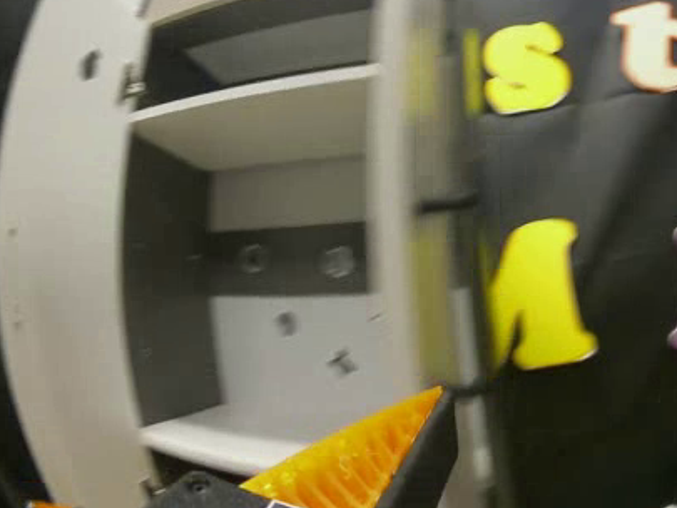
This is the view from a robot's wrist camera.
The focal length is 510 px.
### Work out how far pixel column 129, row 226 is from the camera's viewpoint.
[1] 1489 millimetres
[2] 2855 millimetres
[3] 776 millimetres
3

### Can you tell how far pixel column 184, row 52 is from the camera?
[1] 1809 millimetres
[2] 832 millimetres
2

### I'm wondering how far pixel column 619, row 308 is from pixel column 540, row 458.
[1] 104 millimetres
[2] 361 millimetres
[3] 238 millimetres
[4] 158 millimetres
2

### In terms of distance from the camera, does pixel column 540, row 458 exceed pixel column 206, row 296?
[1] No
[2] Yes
1

